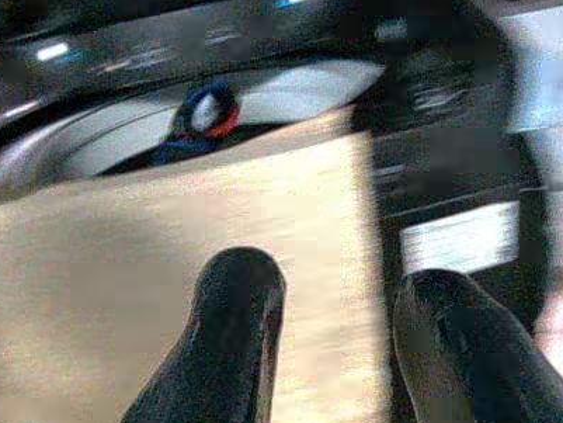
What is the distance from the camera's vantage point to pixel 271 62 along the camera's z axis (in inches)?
26.36

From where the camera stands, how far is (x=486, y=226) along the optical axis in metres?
0.328

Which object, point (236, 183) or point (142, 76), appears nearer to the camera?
point (236, 183)

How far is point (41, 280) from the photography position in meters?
0.332

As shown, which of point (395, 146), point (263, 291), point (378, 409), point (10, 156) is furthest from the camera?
point (10, 156)

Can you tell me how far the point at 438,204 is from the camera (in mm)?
318

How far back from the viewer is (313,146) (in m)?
0.302

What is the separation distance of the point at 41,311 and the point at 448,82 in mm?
279

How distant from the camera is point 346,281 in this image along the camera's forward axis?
332 mm

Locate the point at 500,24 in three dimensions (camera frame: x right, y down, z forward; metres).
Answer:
(0.131, -0.111, 0.339)

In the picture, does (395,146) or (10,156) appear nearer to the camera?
(395,146)

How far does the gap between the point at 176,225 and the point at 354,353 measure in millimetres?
139

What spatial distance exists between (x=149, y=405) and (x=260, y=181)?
0.810 ft

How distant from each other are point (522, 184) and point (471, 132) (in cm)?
4.7

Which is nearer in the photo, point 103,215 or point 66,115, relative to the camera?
point 103,215

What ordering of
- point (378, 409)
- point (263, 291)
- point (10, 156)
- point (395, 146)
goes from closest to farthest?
point (263, 291)
point (395, 146)
point (378, 409)
point (10, 156)

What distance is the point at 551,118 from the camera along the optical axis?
31.3 cm

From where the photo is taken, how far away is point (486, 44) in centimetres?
33.5

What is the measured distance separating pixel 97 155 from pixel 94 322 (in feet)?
1.364

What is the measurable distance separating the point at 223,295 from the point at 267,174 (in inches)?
8.88

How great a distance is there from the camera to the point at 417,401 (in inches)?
3.35

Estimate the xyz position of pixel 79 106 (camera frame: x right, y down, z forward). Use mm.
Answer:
(-242, -126, 692)

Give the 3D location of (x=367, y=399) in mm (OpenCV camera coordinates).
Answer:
(57, 126, 373)
